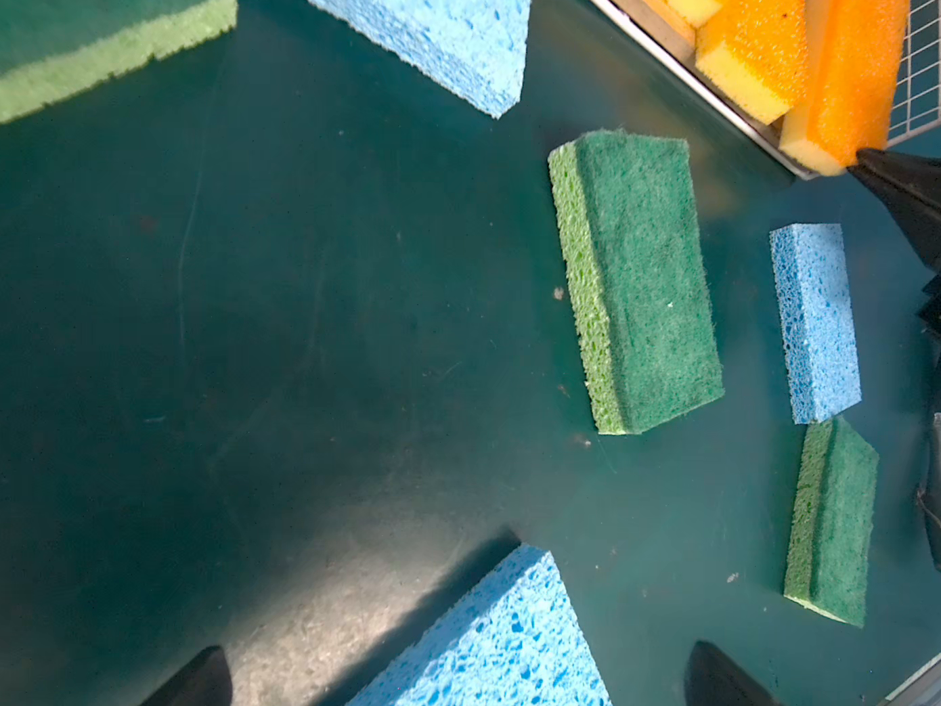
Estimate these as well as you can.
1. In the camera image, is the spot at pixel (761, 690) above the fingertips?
No.
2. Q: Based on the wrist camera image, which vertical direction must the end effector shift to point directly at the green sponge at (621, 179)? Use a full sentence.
For the fingers to point right at the green sponge at (621, 179), the wrist-cam view says move up.
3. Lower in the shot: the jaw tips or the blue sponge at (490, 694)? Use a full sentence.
The blue sponge at (490, 694) is lower in the shot.
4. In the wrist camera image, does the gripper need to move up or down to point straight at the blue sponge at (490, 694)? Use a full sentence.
In the gripper's camera frame, the direction toward the blue sponge at (490, 694) is down.
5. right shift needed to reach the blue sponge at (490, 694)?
Yes.
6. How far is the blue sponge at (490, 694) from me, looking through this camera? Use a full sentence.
Looking through the camera, the blue sponge at (490, 694) is about 0.150 m away.
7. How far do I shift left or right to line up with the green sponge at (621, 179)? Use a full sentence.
The side-to-side move that centers the gripper on the green sponge at (621, 179) is 0.065 m right.
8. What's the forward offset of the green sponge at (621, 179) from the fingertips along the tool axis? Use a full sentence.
In the pointing direction, the distance still to close between the jaws and the green sponge at (621, 179) is 0.135 m.
